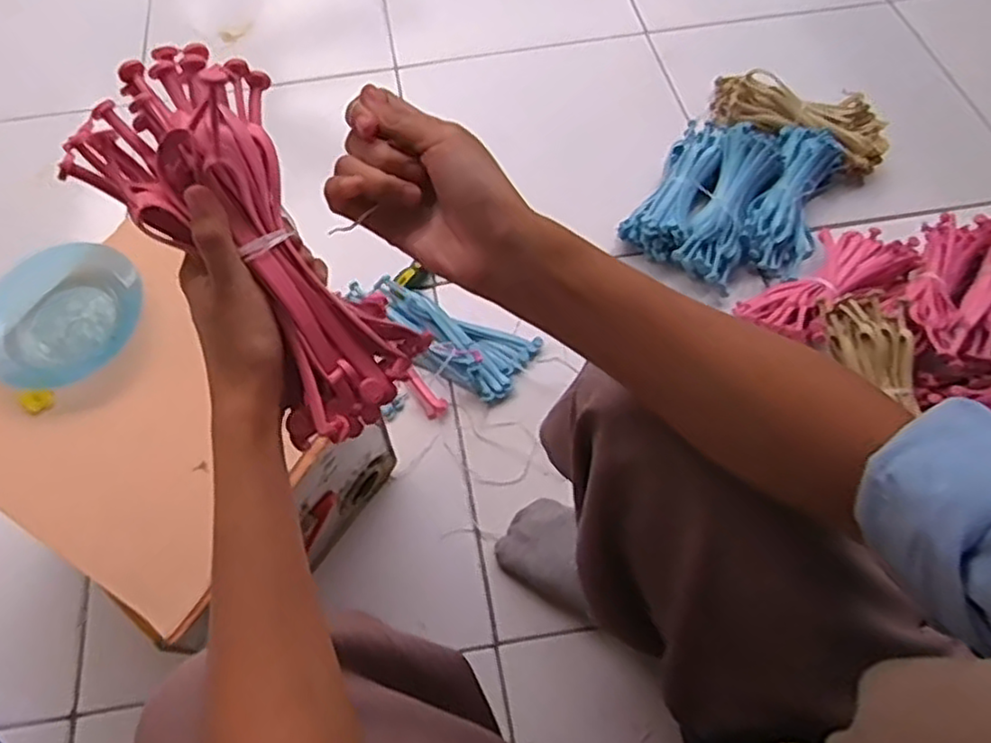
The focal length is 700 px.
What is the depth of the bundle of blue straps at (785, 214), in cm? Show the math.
Endpoints: (818, 129), (765, 279)
Real span ≈ 19.9 cm
Apparent span = √((818 − 765)² + (279 − 129)²) = 159 px
Depth = focal length × real span / apparent span = 700 × 19.9 / 159 = 87.6 cm
